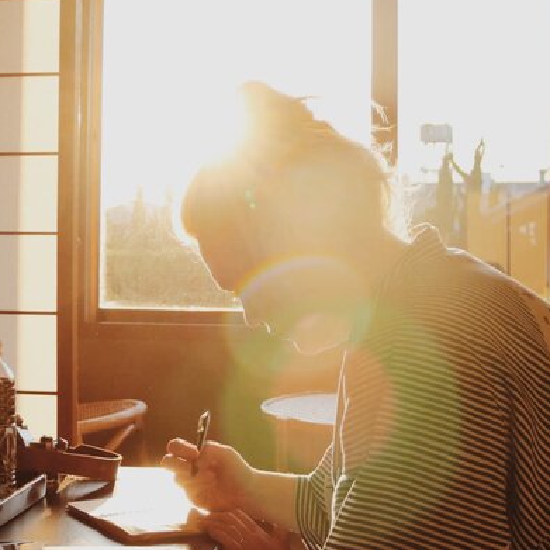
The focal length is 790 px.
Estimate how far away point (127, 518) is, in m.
1.407
